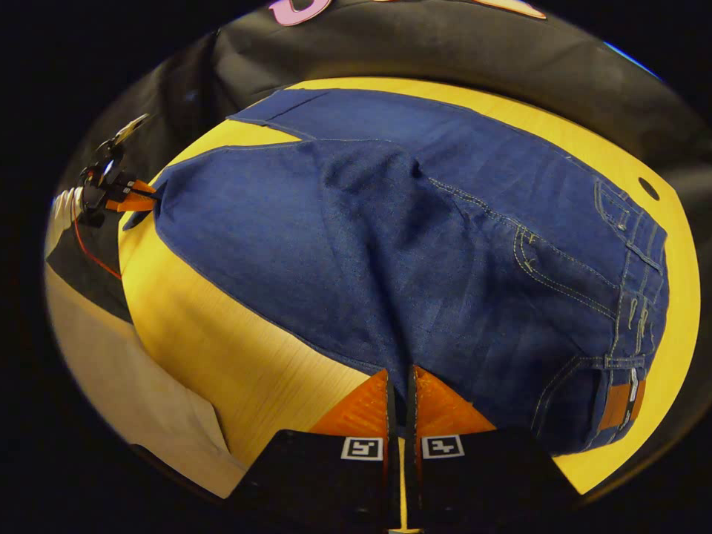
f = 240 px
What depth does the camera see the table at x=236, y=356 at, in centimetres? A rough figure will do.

19

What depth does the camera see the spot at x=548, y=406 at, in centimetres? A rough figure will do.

10

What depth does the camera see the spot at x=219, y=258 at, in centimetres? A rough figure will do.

22

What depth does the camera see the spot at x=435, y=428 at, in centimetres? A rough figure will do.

7

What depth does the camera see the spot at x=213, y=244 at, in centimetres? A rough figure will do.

23

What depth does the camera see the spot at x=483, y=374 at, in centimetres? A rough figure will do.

13

